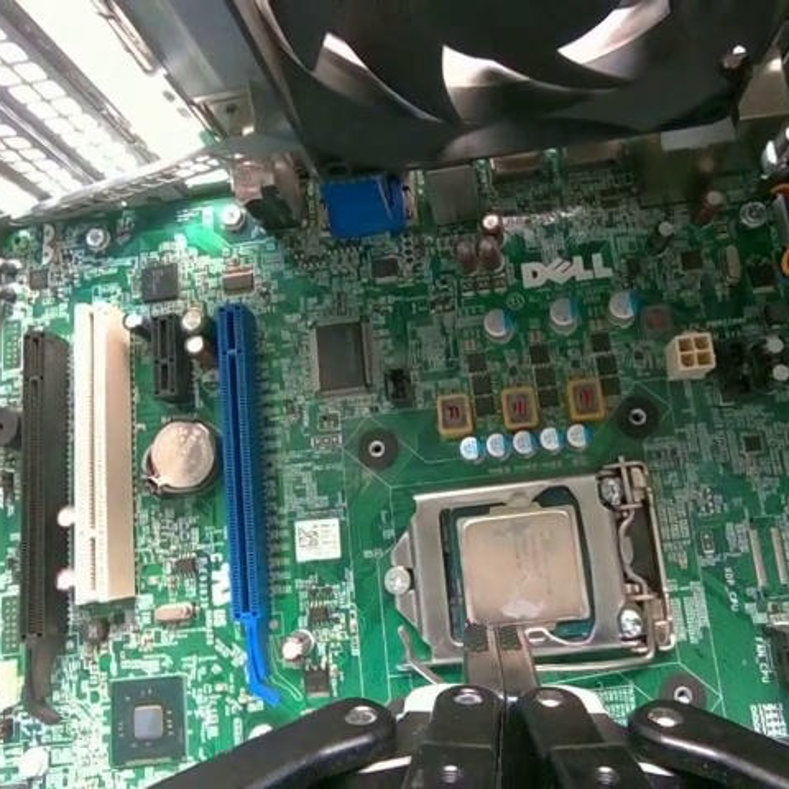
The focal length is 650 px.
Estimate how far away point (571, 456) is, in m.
0.18
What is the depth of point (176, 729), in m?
0.18
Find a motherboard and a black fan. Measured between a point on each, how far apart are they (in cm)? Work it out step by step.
Motherboard: at (298, 452), depth ≈ 19.0 cm
Black fan: at (390, 83), depth ≈ 13.4 cm
Difference across the image ≈ 8.7 cm
Depth difference = 19.0 - 13.4 = 5.6 cm
Distance = sqrt(difference across the image^2 + depth difference^2) = sqrt(8.7^2 + 5.6^2) = 10.3 cm
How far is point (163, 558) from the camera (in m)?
0.19
